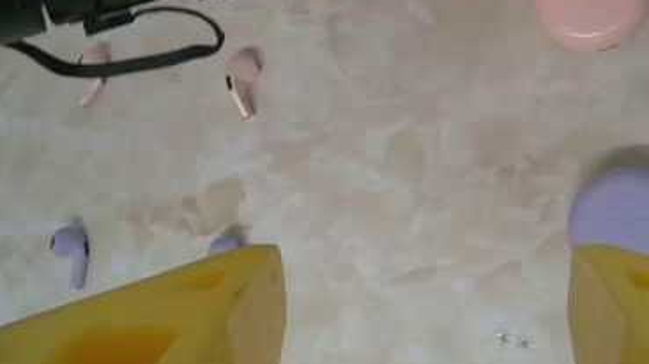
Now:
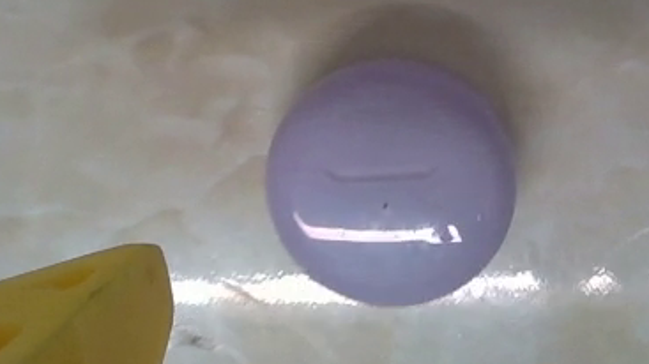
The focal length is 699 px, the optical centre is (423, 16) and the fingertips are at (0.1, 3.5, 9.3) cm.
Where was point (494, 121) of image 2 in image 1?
out of view
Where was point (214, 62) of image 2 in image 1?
[537, 179]
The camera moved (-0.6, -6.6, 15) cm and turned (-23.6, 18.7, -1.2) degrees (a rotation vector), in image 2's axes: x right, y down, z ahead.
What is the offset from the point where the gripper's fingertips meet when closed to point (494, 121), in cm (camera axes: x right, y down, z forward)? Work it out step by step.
Same point in image 1: out of view, so can't triangulate
Estimated depth ≈ 13.3 cm
Right of the camera = (x - centre x) × depth / focal length = (494 - 423) × 13.3 / 699 = 1.4 cm
Down from the camera = (y - centre y) × depth / focal length = (121 - 16) × 13.3 / 699 = 2.0 cm
From the fingertips = (right, down, depth) - fingertips = (1.4, 2.0, 13.3) - (0.1, 3.5, 9.3) = (1.3, -1.5, 4.0) cm
Would closing now pinch that exact spot? no
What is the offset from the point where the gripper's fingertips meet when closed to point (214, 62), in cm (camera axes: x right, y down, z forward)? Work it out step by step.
Same point in image 1: (537, 179)
Lens distortion: small
With the camera's turn undone = (537, 179) rotated by (23.6, -18.7, 1.2) degrees = (303, -116)
Disparity in y = -116 - 62 = -178 px
Pixels from centre = -116 - 16 = -132 px
Depth = (focal length × move down - pixels from centre × move ahead) / disparity = (699 × (-6.6) - (-132) × 15) / (-178) = (-4613.4 - (-1980)) / (-178) = -2633.4 / (-178) = 14.8 cm
Right of the camera = (x - centre x) × depth / focal length = (214 - 423) × 14.8 / 699 = -4.4 cm
Down from the camera = (y - centre y) × depth / focal length = (62 - 16) × 14.8 / 699 = 1.0 cm
From the fingertips = (right, down, depth) - fingertips = (-4.4, 1.0, 14.8) - (0.1, 3.5, 9.3) = (-4.5, -2.5, 5.5) cm
Would closing now pinch that exact spot? no
